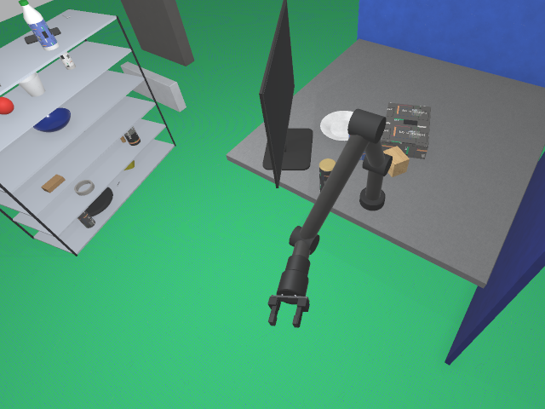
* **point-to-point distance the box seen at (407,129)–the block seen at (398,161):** 7 in
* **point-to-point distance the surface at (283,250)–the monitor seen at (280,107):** 34 in
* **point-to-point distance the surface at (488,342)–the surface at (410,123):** 37 in
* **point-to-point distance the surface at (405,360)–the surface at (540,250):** 32 in
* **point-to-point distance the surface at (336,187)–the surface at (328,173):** 8 in
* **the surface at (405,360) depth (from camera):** 54 in
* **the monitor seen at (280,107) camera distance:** 42 in
